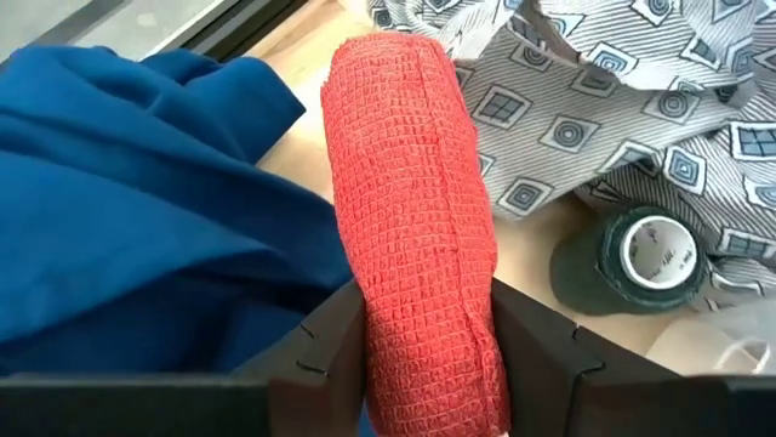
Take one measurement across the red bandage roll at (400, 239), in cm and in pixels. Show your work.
Actual span ≈ 3.7 cm
Opposite edges: (344, 248), (492, 226)
Span in pixels = sqrt((492 - 344)^2 + (248 - 226)^2) = 150 px
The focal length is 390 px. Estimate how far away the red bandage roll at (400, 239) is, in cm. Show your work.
Distance from the camera = focal length * actual span / span in pixels = 390 * 3.7 / 150 = 9.6 cm
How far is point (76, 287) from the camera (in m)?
0.121
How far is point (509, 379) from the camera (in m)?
0.084
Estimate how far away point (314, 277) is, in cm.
17.1
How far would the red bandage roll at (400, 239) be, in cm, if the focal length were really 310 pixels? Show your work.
Distance from the camera = focal length * actual span / span in pixels = 310 * 3.7 / 150 = 7.6 cm
